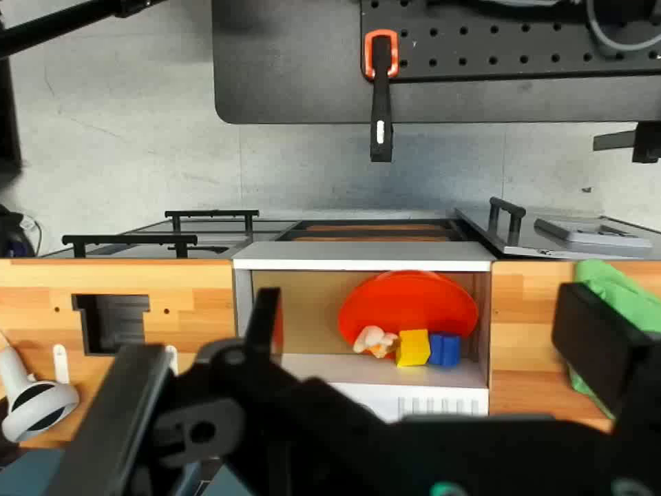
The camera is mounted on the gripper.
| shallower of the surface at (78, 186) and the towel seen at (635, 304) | The towel seen at (635, 304). |
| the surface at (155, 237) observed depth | 75.9 cm. |
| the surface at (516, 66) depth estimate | 44.1 cm. |
